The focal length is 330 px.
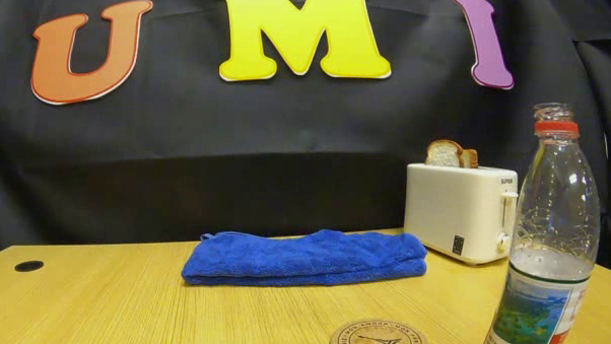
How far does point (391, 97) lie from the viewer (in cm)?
62.4

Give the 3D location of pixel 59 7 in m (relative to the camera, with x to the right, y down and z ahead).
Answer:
(-0.535, -0.500, 0.529)

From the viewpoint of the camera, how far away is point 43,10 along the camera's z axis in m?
0.518

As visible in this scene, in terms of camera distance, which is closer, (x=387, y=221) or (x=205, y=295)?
(x=205, y=295)

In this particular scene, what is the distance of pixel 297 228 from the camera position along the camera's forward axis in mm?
611

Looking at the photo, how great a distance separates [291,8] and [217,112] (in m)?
0.299

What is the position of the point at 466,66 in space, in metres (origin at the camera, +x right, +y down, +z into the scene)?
(0.384, -0.280, 0.648)

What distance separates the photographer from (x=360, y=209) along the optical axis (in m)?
0.632

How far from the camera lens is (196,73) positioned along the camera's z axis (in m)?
0.571

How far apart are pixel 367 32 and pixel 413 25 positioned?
0.123 m

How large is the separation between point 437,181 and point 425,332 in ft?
1.014

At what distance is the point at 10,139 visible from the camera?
48.1cm

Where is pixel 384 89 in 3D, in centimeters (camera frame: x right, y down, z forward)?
(16.4, -18.6, 62.3)

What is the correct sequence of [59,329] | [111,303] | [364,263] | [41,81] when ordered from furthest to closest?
[41,81], [364,263], [111,303], [59,329]

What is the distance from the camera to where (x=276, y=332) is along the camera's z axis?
271 mm

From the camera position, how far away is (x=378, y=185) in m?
0.631

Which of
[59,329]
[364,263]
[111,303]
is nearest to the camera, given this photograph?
[59,329]

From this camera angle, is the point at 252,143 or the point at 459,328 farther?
the point at 252,143

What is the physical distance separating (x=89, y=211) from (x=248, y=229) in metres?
0.321

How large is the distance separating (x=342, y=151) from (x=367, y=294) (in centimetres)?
32.2

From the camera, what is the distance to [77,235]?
52.3 cm

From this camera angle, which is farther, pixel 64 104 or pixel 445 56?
pixel 445 56

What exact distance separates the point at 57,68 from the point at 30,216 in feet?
1.259
